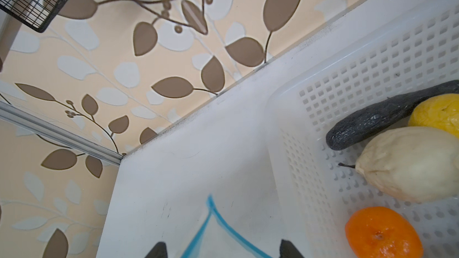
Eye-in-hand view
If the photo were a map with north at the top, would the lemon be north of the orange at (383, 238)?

yes

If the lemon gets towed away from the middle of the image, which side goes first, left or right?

right

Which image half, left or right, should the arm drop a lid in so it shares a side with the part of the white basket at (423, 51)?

right

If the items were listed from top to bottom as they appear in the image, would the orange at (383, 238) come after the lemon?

yes

